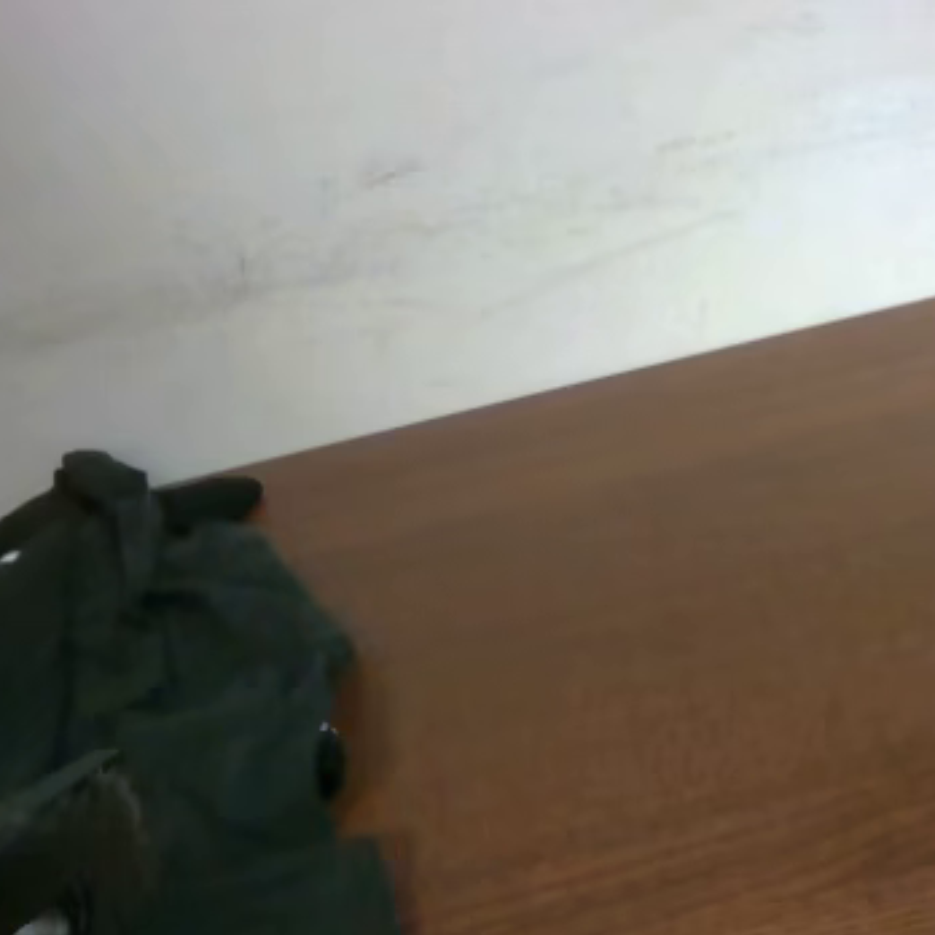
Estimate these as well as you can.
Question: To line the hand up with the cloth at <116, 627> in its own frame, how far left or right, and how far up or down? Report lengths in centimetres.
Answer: left by 22 centimetres; down by 18 centimetres

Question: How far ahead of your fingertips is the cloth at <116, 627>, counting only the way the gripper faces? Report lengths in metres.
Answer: 0.28 metres

